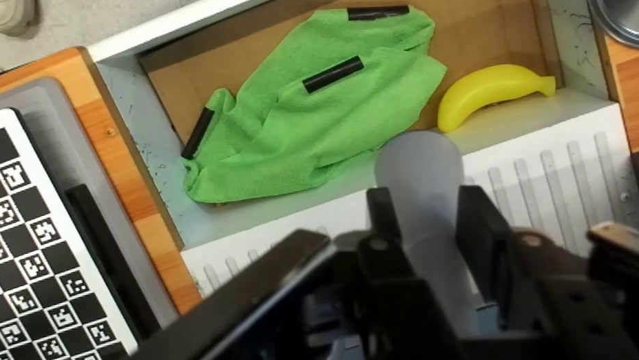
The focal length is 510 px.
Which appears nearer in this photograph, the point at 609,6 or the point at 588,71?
the point at 609,6

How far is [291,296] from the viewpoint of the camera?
102 mm

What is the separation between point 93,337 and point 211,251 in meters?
0.099

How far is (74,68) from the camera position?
1.175 feet

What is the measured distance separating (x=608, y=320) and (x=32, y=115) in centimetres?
37.0

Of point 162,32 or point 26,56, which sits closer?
point 162,32

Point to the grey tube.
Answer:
[419, 159]

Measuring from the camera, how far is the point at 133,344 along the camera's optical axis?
1.207ft

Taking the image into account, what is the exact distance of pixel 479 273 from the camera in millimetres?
117

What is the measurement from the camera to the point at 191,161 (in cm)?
46.1

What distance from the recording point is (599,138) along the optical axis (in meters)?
0.337

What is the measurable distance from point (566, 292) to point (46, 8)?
1.030 m

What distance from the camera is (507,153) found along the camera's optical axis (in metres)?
0.348

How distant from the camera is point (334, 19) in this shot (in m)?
0.404

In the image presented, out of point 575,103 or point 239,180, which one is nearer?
point 575,103

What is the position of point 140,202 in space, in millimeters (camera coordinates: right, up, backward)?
(-135, -17, -390)

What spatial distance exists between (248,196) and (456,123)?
0.627ft

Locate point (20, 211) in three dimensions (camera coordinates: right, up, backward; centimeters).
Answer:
(-19.6, -2.0, -34.3)
